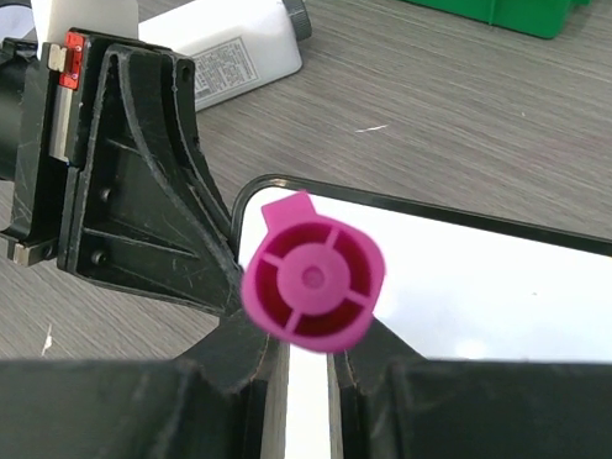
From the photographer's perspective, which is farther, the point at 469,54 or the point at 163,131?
the point at 469,54

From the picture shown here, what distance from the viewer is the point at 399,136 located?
36.8cm

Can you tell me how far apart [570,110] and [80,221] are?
0.330m

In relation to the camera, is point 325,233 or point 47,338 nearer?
point 325,233

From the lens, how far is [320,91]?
40.6 cm

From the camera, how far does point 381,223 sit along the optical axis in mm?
189

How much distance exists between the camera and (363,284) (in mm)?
66

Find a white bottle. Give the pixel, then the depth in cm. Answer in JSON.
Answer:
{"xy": [231, 35], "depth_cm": 37.1}

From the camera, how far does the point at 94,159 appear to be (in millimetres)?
194

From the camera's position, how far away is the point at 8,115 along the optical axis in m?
0.200

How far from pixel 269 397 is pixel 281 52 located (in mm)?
366

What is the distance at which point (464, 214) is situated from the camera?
17.5cm

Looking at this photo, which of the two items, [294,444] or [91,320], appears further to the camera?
[91,320]

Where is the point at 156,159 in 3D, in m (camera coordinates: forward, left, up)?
(0.195, 0.060, 0.028)

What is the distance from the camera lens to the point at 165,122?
0.713ft

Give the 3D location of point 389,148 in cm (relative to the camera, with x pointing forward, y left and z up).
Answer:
(36.5, -6.3, 6.1)

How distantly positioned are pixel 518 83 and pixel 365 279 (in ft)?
1.170

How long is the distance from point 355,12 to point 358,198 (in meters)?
0.310
